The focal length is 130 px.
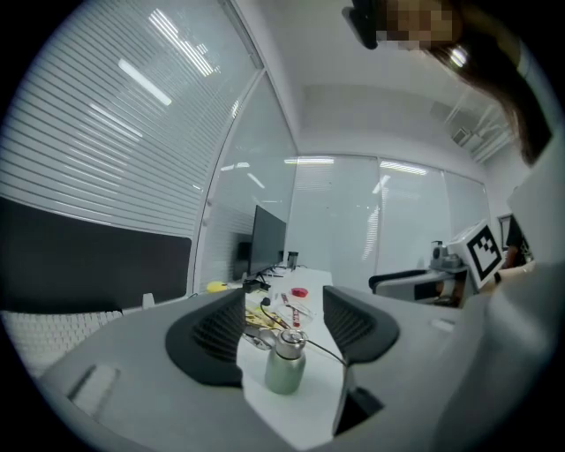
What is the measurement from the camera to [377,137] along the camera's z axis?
1.553m

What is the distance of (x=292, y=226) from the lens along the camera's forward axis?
1.774m

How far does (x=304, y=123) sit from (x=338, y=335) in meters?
2.625

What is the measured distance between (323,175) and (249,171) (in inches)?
49.27

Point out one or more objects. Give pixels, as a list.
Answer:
- bottle (285, 362)

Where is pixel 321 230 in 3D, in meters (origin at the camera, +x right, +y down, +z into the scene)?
(0.481, 0.086, 1.652)

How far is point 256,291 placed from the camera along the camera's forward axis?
61.2 centimetres

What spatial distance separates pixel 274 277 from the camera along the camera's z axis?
994 mm

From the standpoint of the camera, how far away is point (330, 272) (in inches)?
60.43

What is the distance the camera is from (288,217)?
176.2 centimetres

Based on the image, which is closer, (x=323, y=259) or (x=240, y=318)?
(x=240, y=318)

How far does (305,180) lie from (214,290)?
171.7 centimetres

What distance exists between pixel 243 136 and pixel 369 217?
5.259ft

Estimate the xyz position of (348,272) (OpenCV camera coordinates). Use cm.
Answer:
(78.1, 58.8, 147.3)

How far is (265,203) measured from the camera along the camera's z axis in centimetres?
112.1

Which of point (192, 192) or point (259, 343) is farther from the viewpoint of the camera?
point (192, 192)

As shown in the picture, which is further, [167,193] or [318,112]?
[318,112]

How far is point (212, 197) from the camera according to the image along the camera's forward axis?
565 millimetres
